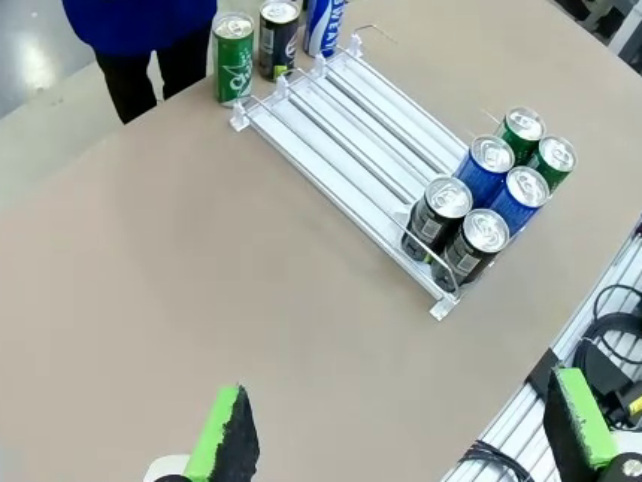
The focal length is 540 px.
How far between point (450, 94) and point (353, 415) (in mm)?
505

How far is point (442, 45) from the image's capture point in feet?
2.791

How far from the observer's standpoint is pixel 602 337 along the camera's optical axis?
0.802m

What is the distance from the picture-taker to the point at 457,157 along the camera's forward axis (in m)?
0.736

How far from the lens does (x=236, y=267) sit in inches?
24.62

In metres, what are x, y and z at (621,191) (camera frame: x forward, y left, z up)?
(0.765, -0.476, 0.079)

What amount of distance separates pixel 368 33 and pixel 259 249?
0.429 metres

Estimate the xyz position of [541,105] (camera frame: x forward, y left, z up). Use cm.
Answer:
(82.3, -36.1, 22.6)

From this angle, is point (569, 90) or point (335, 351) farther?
point (569, 90)

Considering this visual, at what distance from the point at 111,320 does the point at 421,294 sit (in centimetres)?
36.5

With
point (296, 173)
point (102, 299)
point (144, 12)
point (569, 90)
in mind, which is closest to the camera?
point (102, 299)

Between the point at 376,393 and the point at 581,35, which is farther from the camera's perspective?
the point at 581,35

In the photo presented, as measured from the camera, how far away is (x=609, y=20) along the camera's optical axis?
235.3 centimetres

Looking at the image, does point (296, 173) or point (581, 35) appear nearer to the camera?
point (296, 173)

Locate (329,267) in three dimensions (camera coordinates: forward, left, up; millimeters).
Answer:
(640, -9, -32)

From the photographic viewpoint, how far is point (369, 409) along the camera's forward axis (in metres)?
0.570

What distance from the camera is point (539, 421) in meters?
0.726

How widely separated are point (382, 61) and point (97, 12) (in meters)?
0.553

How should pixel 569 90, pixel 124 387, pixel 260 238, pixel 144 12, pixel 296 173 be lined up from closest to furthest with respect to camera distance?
pixel 124 387 < pixel 260 238 < pixel 296 173 < pixel 569 90 < pixel 144 12

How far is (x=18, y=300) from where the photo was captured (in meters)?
0.569

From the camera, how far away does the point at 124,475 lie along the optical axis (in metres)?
0.504

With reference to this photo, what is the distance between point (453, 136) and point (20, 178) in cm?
148.0

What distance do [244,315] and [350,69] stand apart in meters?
0.410
